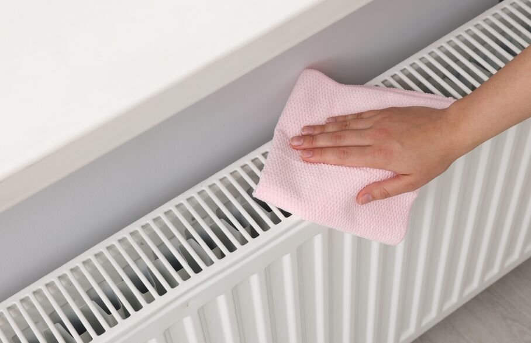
Question: Please identify which of the spot at pixel (460, 193) and the spot at pixel (363, 211) is nearest the camera.
Answer: the spot at pixel (363, 211)

Question: What's the distance from my viewpoint to the pink cloth at (328, 179)? Give it in cm. A rough figure will do.
Answer: 105 centimeters

Question: How far away from the viewer does the spot at pixel (341, 59) sit? Give it in cm. A rough figure will do.
Answer: 118 centimeters

Question: How far from the pink cloth at (328, 179) is the spot at pixel (368, 44)? Give it in cm. A rough figure will do.
Answer: 21 centimeters

Question: Depth estimate for the spot at pixel (368, 44), please. Give it in cm. A rough figure will do.
Answer: 119 centimeters

Question: How far from the spot at pixel (363, 211) is the spot at pixel (460, 193)? Give it in cm. A rough figure will do.
Answer: 22 centimeters

